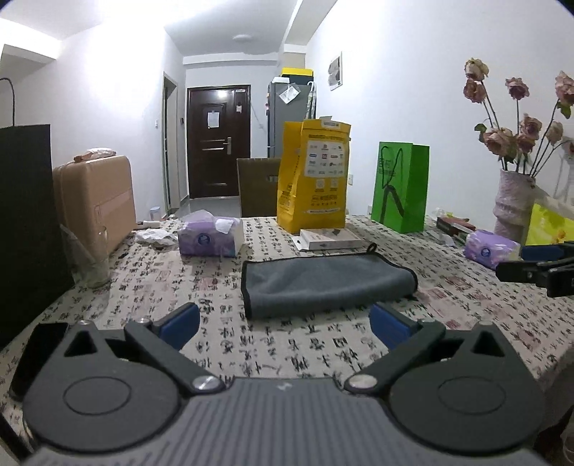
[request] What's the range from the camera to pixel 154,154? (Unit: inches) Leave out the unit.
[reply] 115.9
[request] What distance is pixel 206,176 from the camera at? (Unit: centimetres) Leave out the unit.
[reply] 472.5
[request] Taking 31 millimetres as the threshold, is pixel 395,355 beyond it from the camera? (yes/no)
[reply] yes
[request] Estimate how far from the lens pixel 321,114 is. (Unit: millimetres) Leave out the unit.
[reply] 2861
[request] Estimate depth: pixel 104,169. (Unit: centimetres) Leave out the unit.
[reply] 50.2
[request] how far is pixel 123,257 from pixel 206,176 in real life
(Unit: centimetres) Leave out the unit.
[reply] 447.2
